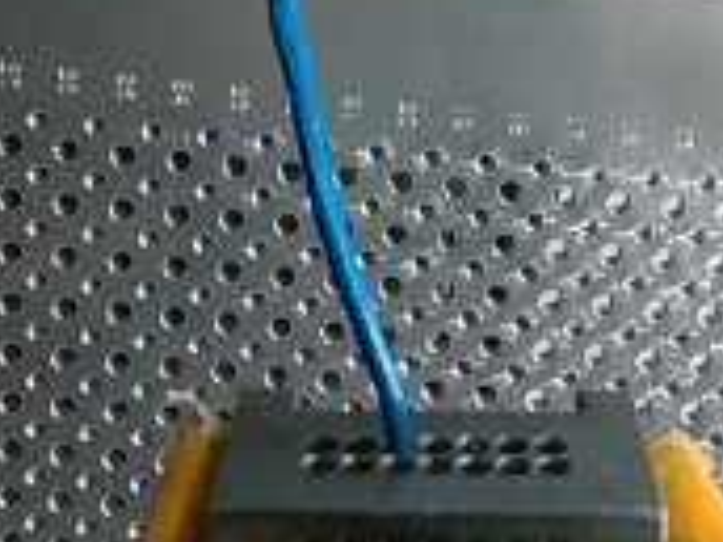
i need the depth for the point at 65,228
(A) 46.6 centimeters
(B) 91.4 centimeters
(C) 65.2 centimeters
(A)
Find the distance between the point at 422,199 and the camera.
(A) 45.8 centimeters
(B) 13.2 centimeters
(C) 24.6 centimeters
(A)
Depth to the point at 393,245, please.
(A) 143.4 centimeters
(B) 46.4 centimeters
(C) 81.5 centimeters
(B)
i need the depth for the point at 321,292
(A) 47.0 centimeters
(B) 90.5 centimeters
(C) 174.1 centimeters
(A)
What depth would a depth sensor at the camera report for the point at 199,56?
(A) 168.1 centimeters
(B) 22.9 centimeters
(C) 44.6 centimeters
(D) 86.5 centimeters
(C)
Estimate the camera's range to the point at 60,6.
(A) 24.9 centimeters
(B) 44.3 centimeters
(B)
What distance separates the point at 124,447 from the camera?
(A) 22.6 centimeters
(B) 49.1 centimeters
(B)
